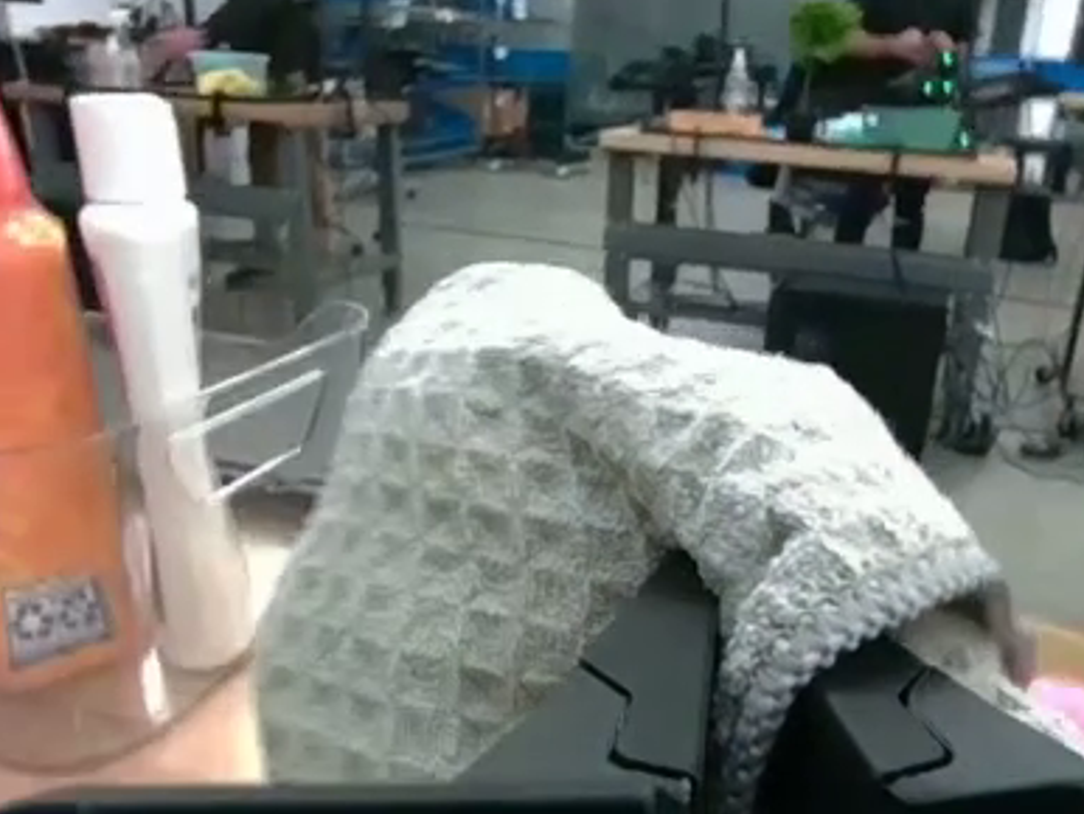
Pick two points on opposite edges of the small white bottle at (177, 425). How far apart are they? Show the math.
Actual span ≈ 18.3 cm
Edge pixels: (115, 95), (223, 663)
Apparent span = √((223 - 115)² + (663 - 95)²) = 578 px
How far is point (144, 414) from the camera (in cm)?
26.9
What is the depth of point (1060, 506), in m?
2.43
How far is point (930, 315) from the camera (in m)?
2.36
